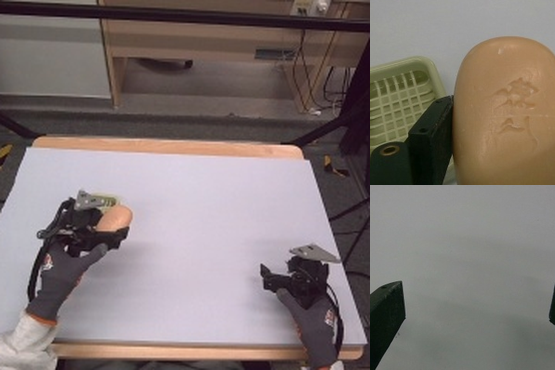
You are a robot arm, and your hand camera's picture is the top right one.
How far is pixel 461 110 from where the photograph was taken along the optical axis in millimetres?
83

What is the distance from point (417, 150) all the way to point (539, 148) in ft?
0.139

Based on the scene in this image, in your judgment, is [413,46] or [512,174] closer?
[512,174]

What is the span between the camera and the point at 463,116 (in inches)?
3.19

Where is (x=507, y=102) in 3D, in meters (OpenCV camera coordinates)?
(0.017, 0.004, 0.076)

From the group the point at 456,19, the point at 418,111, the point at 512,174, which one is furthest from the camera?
the point at 456,19

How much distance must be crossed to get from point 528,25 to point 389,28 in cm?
18.9

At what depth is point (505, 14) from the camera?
29.4 cm

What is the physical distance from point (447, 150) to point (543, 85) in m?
0.047

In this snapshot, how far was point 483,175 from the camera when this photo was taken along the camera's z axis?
0.069 m

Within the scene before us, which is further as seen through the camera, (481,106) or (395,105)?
(395,105)

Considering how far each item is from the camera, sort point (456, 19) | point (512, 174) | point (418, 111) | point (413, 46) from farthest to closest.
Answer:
point (456, 19) → point (413, 46) → point (418, 111) → point (512, 174)

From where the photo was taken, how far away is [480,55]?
0.089 m

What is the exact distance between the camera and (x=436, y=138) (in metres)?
0.073

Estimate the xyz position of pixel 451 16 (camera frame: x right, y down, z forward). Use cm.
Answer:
(-1.5, -10.8, 29.6)

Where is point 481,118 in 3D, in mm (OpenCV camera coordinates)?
(8, 10, 77)

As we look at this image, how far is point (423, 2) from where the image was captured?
1.036 ft

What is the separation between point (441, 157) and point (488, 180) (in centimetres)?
2.0

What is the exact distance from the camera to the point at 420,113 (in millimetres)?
200

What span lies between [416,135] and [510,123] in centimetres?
3.3

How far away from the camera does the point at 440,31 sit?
280 mm

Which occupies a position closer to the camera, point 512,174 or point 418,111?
point 512,174

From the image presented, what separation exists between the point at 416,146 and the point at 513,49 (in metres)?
0.055
